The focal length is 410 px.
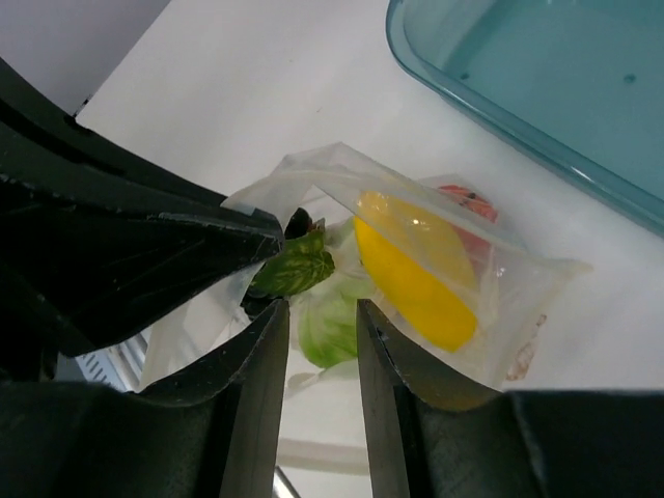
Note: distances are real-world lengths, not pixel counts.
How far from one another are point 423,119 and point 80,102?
1.938ft

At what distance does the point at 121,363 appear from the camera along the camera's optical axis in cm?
45.1

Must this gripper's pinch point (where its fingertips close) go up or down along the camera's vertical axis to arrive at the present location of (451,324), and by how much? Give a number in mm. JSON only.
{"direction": "down", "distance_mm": 24}

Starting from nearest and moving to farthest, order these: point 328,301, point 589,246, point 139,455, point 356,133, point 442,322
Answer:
point 139,455 < point 442,322 < point 328,301 < point 589,246 < point 356,133

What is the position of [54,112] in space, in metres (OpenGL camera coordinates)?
(-0.082, 0.042, -0.119)

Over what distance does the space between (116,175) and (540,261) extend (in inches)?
11.92

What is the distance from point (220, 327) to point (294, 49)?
0.33 metres

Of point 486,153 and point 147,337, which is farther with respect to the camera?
point 147,337

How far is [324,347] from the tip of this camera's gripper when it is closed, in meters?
0.15

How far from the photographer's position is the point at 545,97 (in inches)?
14.00

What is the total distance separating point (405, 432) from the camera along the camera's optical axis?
64mm

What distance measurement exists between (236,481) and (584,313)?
1.018 ft

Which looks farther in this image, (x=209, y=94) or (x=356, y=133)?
(x=209, y=94)

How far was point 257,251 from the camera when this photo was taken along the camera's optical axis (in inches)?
6.24

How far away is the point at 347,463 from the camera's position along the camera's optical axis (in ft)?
1.11

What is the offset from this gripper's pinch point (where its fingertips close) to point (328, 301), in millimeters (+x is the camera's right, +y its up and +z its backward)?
(1, -15, -141)

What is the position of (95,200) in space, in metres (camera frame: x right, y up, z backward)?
(-0.065, 0.014, -0.110)

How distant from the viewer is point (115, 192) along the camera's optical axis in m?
0.12

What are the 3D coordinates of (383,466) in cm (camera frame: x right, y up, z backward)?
(1.1, -4.6, -8.7)

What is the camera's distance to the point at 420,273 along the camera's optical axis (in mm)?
242

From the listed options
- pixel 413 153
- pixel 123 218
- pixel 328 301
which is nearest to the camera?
pixel 123 218

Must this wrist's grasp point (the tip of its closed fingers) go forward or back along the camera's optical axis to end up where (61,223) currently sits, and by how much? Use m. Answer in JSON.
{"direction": "back", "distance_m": 0.038}

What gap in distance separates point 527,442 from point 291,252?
8.80 inches

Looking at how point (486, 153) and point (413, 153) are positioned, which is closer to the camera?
point (486, 153)

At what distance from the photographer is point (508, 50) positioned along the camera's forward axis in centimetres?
38.0

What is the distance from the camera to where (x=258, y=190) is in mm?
150

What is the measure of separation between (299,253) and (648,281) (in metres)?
0.26
